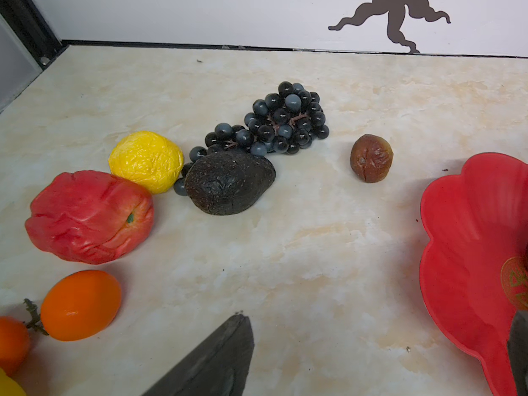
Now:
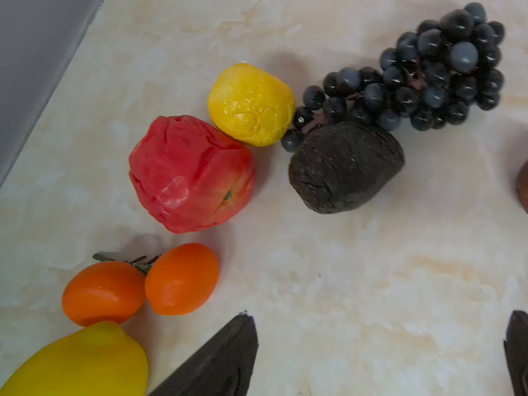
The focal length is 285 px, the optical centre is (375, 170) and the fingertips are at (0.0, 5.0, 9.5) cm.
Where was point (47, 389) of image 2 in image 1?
out of view
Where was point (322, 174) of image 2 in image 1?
[213, 173]
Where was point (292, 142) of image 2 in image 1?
[184, 184]
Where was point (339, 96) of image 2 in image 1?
[218, 143]
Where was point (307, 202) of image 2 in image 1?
[203, 207]
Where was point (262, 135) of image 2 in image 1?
[158, 175]
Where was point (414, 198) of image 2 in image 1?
[289, 197]
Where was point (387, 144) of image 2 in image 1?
[260, 159]
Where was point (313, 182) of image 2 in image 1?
[206, 180]
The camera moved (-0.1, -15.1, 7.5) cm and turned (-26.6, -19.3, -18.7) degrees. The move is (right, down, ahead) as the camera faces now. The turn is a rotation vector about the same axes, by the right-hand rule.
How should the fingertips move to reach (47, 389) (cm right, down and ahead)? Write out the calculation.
In image 1: out of view, so can't triangulate
Estimated depth ~ 15.2 cm
Right of the camera ~ -17.6 cm
Down from the camera ~ 11.0 cm
Offset = (right, down, depth) - fingertips = (-17.6, 11.0, 15.2) - (0.0, 5.0, 9.5) = (-17.6, 6.0, 5.7) cm
Between the fingers? no
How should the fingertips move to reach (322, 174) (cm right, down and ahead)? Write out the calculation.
In image 1: (213, 173)
Lens distortion: small
With the camera's turn undone = (213, 173) rotated by (26.6, 19.3, 18.7) degrees = (339, 0)
Parallax in y = 0 - 174 = -174 px
Pixels from centre = 0 - 170 = -170 px
Depth = (focal length * move down - pixels from centre * move ahead) / parallax = (285 * (-15.1) - (-170) * 7.5) / (-174) = (-4303.5 - (-1275)) / (-174) = -3028.5 / (-174) = 17.4 cm
Right of the camera = (x - centre x) * depth / focal length = (322 - 375) * 17.4 / 285 = -3.2 cm
Down from the camera = (y - centre y) * depth / focal length = (174 - 170) * 17.4 / 285 = 0.2 cm
Offset = (right, down, depth) - fingertips = (-3.2, 0.2, 17.4) - (0.0, 5.0, 9.5) = (-3.2, -4.8, 7.9) cm
Between the fingers? no
